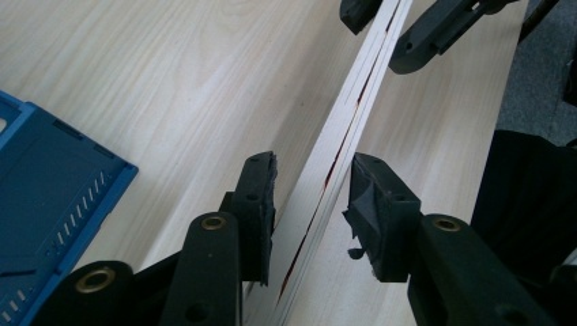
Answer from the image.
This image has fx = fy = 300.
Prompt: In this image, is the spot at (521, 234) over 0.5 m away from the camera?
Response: no

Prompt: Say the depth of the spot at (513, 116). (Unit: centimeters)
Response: 97.2 cm

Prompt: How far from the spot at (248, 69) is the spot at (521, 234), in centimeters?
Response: 30.6 cm

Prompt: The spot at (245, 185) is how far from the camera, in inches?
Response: 3.2 in

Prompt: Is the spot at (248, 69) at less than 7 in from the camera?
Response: no

